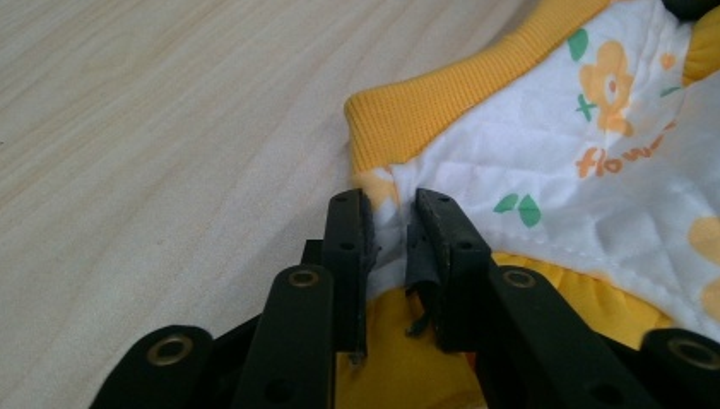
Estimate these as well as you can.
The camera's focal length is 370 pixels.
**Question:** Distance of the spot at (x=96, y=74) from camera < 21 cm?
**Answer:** Yes

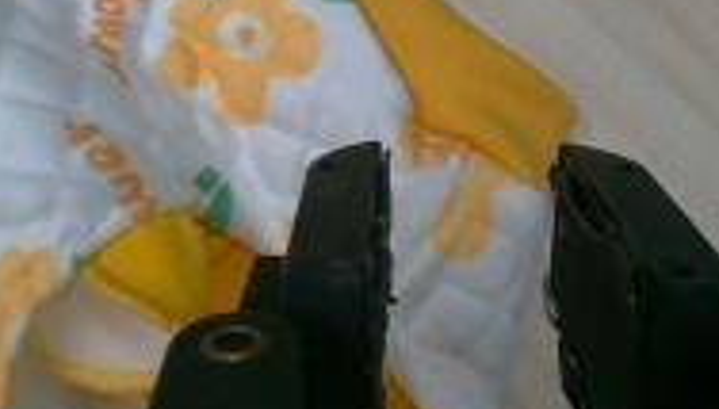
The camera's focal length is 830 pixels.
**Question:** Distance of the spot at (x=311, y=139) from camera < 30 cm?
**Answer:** Yes

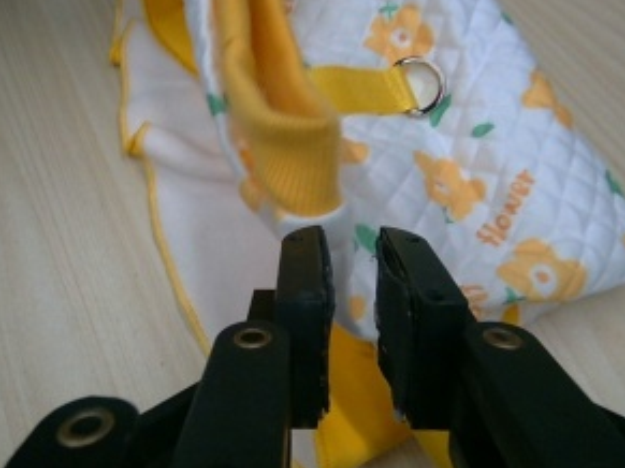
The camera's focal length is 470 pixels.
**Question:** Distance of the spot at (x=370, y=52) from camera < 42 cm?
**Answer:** Yes

